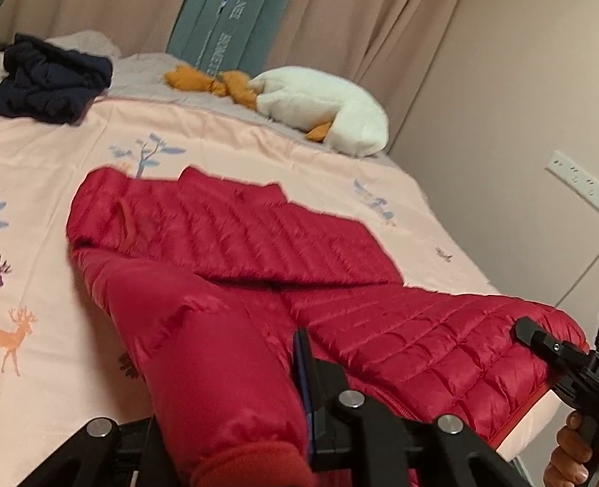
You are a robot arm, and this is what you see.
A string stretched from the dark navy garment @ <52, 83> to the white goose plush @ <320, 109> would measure 0.746 m.
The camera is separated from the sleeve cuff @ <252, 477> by 0.052 m.
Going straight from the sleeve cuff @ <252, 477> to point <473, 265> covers 0.908 m.
